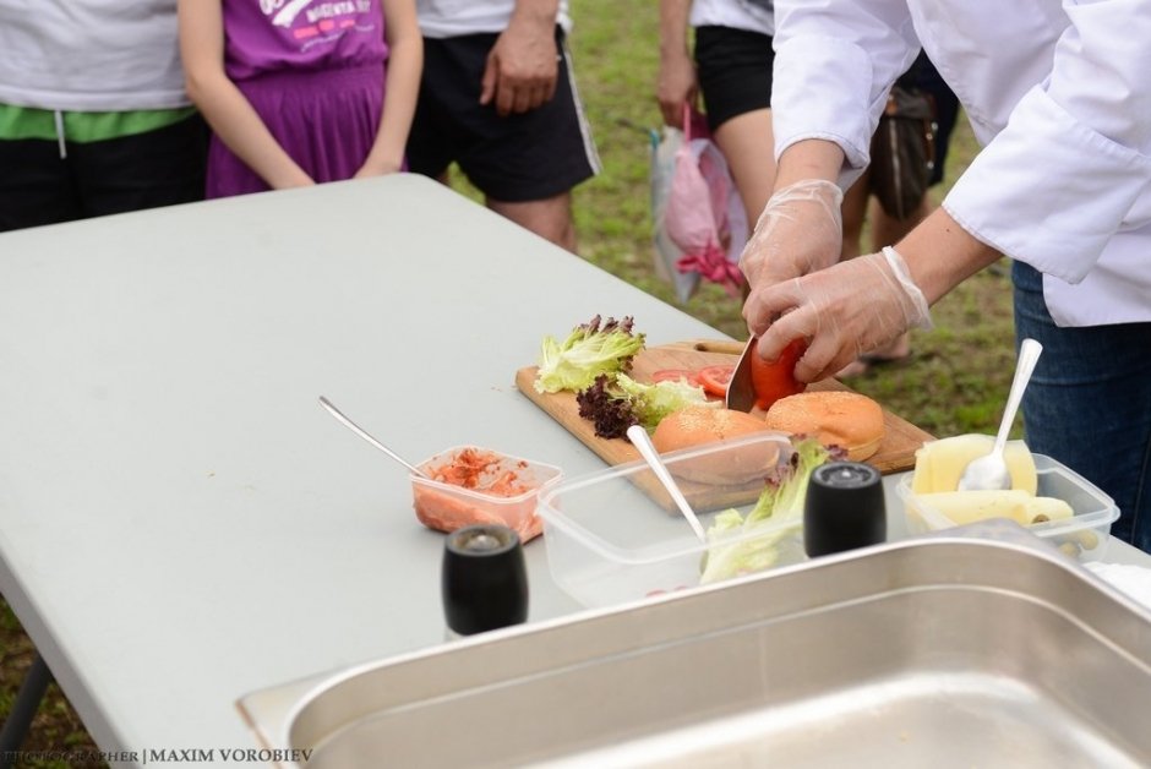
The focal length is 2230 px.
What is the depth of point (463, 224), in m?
2.607
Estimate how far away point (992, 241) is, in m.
1.947
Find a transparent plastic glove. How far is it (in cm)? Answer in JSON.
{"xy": [838, 311], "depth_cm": 196.0}
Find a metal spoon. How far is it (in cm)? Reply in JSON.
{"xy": [994, 459], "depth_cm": 173.2}
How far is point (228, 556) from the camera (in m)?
1.789
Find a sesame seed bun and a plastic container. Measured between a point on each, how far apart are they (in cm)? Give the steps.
Sesame seed bun: pixel (714, 432), depth ~ 188.2 cm
Plastic container: pixel (648, 525), depth ~ 180.2 cm
Gap across the image ~ 9.4 cm
Depth gap = 188.2 - 180.2 = 8.0 cm
Distance = sqrt(gap across the image**2 + depth gap**2) = sqrt(9.4**2 + 8.0**2) = 12.3 cm
